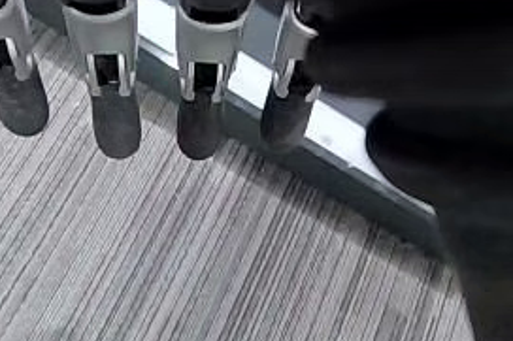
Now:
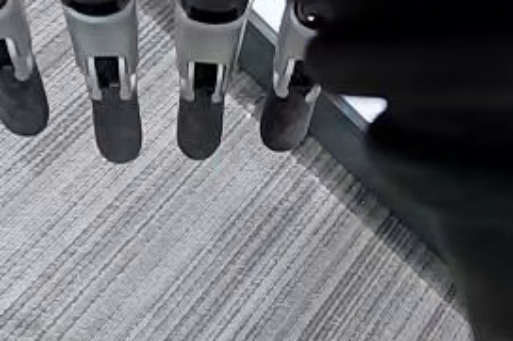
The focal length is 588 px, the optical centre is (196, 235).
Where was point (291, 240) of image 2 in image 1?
[196, 224]
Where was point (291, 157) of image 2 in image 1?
hidden
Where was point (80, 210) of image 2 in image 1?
out of view
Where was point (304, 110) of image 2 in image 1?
on the gripper
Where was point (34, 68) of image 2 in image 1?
on the gripper
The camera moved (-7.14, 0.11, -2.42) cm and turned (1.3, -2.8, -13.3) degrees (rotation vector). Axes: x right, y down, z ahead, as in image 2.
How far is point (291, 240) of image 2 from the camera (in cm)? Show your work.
Match in image 1: (196, 224)
Lens distortion: small
Without the rotation = (196, 224) rotated by (-1.3, 2.8, 13.3) degrees = (225, 241)
Parallax in x = 225 - 291 = -66 px
Pixels from centre = 225 - 196 = 29 px
Depth = (focal length * move right - pixels from centre * move ahead) / parallax = (588 * (-7.14) - 29 * (-2.42)) / (-66) = (-4198.32 - (-70.18)) / (-66) = -4128.14 / (-66) = 62.5 cm
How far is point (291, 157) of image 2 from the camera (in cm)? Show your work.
Match in image 1: hidden, so can't triangulate
Estimated depth ≈ 65.0 cm
